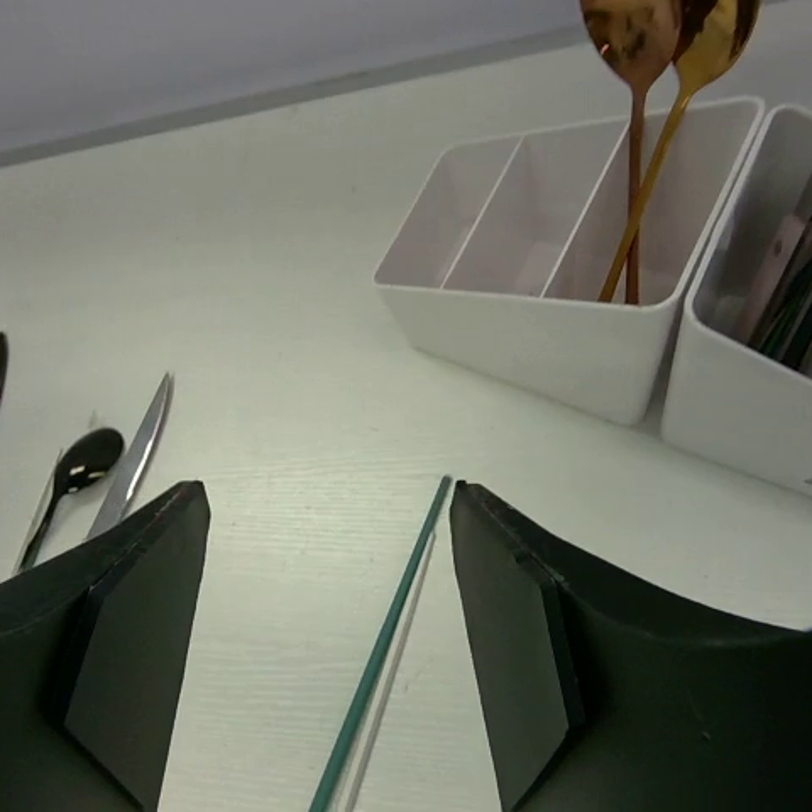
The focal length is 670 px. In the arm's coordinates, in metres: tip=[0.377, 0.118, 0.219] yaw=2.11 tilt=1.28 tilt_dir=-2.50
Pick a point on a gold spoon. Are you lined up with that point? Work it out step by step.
Gold spoon: at (709, 38)
Where the gripper would land if lowered straight down: (471, 605)
Gap right in the image ≈ 0.122 m
Gap up in the image ≈ 0.173 m
Image right, in the arm's axes = (cos(yaw), sin(yaw)) = (cos(2.11), sin(2.11)) = (-0.513, 0.858)
Image up, in the arm's axes = (-sin(yaw), cos(yaw)) = (-0.858, -0.513)
Move = gap right × image right + gap up × image up = 0.122 × (-0.513, 0.858) + 0.173 × (-0.858, -0.513) = (-0.211, 0.016) m
Goal = tip + move = (0.377, 0.118) + (-0.211, 0.016) = (0.166, 0.134) m
Length of the move = √((-0.211)² + 0.016²) = 0.212 m
Lined up (within 0.02 m)? 0.212 ≥ 0.02, so no
